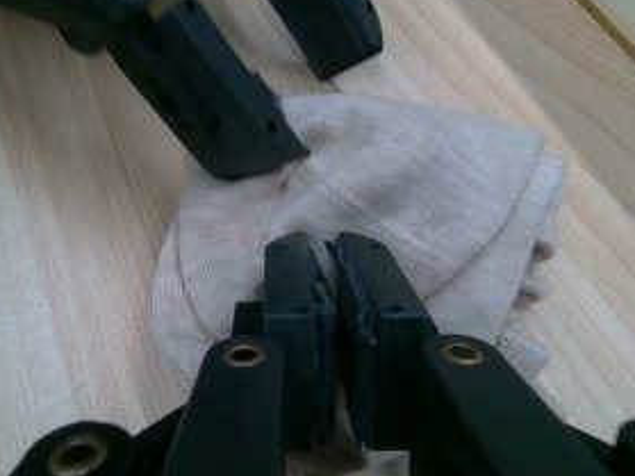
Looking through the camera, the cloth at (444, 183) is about 93 mm away.
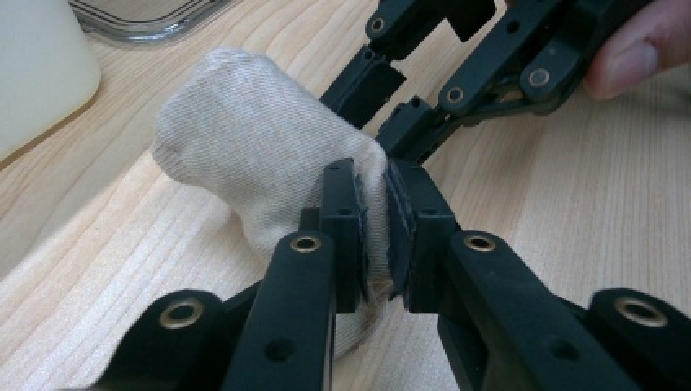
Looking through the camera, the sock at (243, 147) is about 88 mm away.
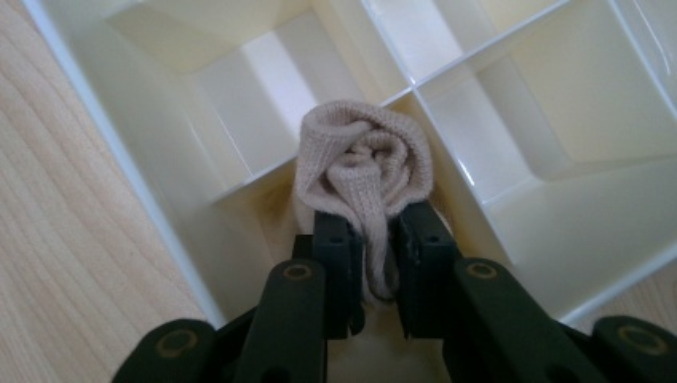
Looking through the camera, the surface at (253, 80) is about 142 mm away.
